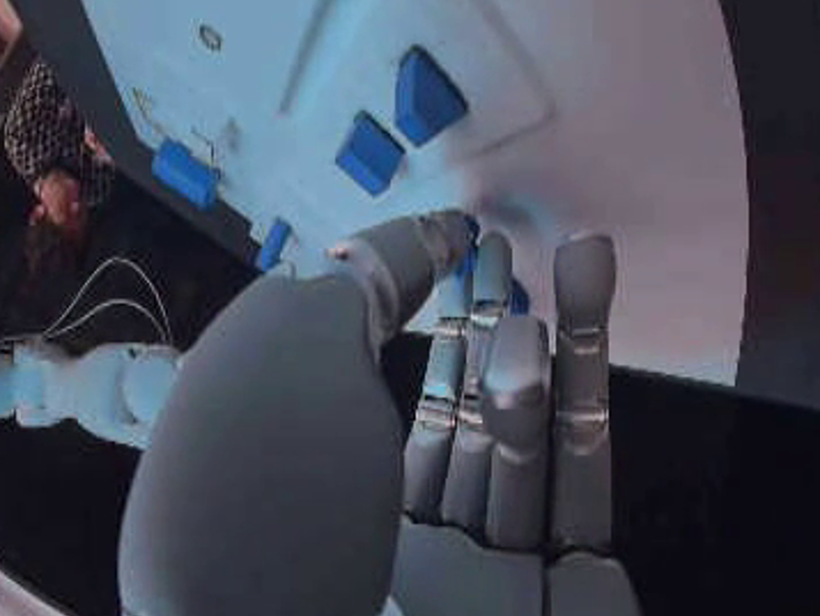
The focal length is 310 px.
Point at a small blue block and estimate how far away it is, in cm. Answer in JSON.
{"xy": [428, 99], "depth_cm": 7.9}
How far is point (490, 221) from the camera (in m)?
0.136
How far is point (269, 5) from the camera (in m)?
0.080
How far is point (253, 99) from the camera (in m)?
0.134
